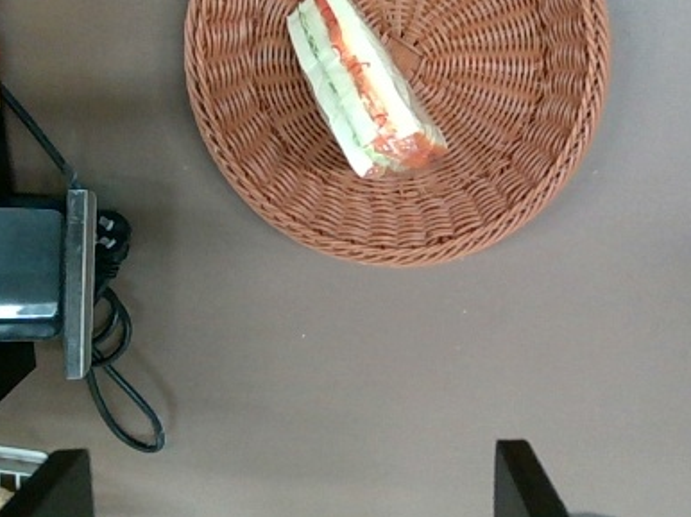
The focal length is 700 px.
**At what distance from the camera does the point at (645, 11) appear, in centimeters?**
The camera is 48 cm from the point at (645, 11).

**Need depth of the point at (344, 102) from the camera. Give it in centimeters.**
That's 44 cm.

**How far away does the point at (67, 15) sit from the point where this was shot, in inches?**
21 in or so.

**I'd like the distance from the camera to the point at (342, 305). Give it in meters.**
Its depth is about 0.60 m.

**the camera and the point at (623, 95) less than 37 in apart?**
yes

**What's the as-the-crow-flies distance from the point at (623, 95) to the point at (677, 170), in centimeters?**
It comes to 8 cm.

